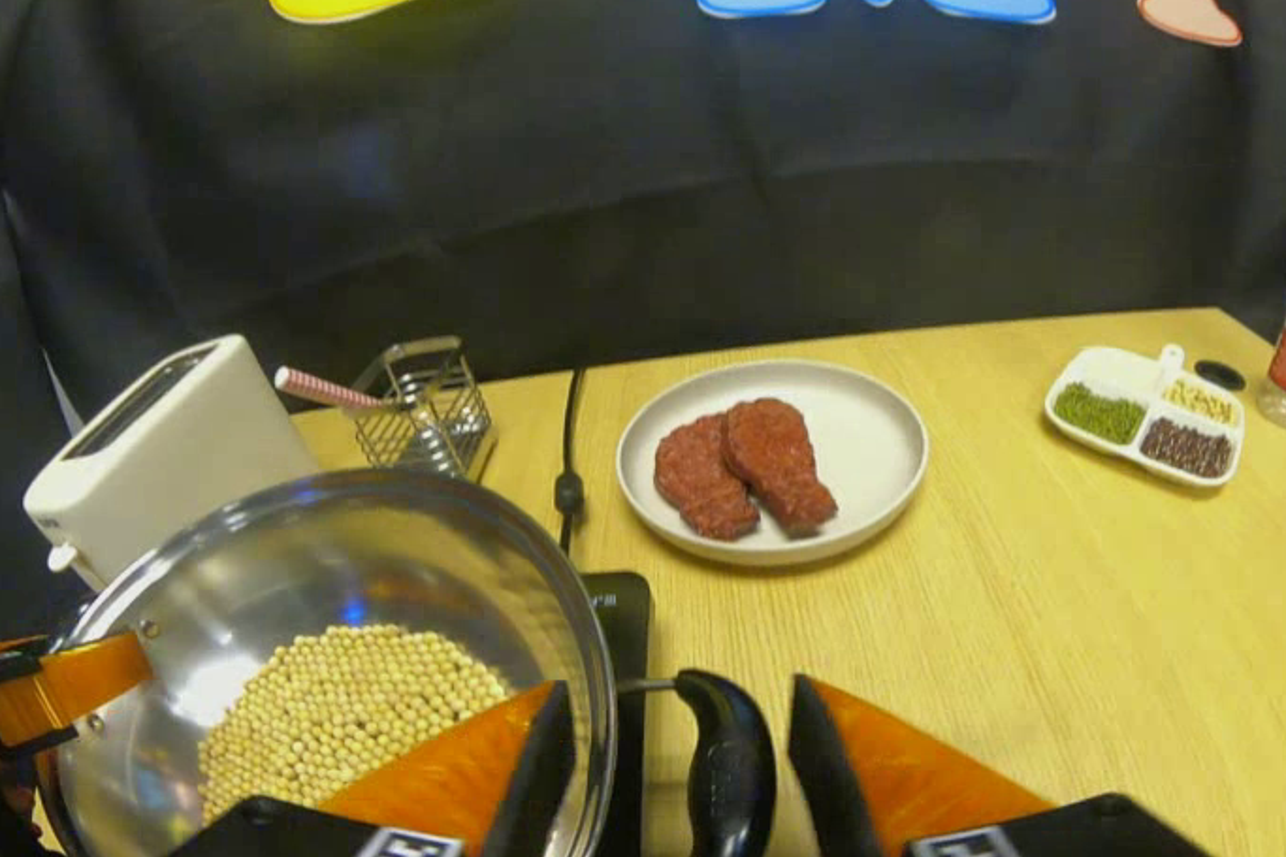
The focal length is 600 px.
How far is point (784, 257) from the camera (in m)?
0.545
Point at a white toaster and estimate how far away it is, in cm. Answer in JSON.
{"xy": [191, 445], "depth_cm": 30.0}
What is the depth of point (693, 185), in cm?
50.3
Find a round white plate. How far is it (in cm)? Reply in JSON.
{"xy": [868, 430], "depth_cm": 41.9}
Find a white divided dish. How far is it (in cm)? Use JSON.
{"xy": [1119, 373], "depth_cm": 41.7}
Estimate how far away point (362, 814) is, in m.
0.078
